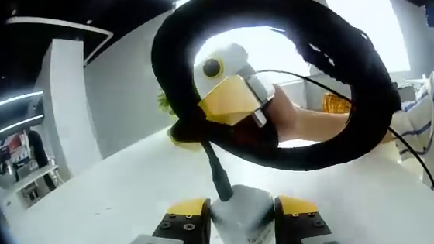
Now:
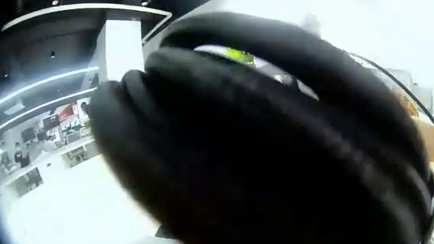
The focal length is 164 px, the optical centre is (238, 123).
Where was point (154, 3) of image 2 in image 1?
[98, 21]
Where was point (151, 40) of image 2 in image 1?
[91, 63]
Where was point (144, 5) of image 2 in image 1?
[89, 23]
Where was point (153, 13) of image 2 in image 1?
[96, 32]
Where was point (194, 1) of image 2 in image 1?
[136, 20]
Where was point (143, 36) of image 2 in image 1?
[85, 58]
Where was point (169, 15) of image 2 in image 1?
[110, 35]
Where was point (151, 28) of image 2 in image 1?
[92, 49]
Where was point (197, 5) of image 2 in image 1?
[138, 24]
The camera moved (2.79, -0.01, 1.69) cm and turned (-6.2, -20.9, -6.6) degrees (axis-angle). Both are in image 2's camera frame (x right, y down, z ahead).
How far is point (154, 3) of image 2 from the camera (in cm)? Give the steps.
In image 1: (98, 21)
Lens distortion: too large to triangulate
Estimated depth: about 193.6 cm
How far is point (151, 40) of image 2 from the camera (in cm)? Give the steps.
In image 1: (91, 63)
Lens distortion: too large to triangulate
Estimated depth: about 298.8 cm
